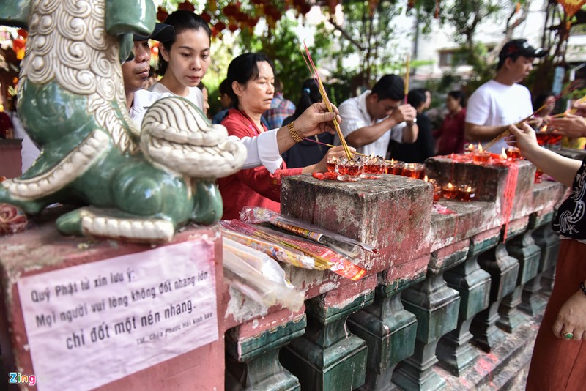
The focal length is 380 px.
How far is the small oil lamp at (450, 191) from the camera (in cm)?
214.1
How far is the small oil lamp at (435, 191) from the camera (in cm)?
206.1
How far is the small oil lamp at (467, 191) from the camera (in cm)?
207.8
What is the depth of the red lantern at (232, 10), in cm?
627.0
